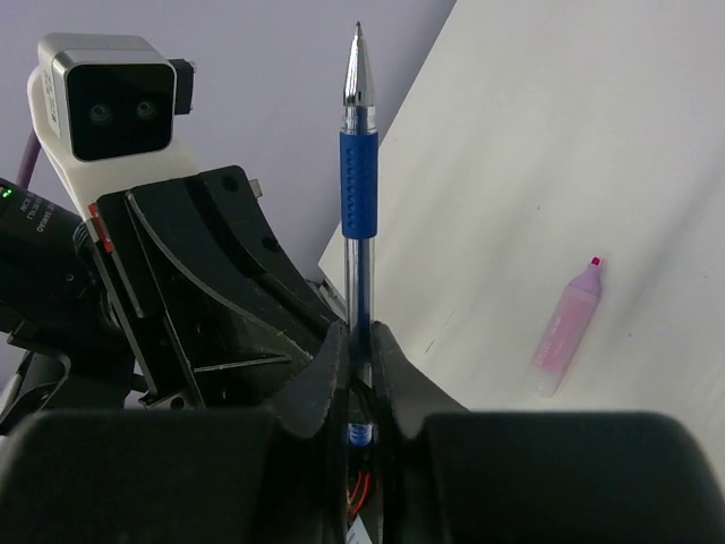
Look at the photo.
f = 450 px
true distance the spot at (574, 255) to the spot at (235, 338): 26 centimeters
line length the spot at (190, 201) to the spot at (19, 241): 10 centimeters
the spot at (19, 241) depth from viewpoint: 21 centimeters
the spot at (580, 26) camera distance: 39 centimeters
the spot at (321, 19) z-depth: 54 centimeters
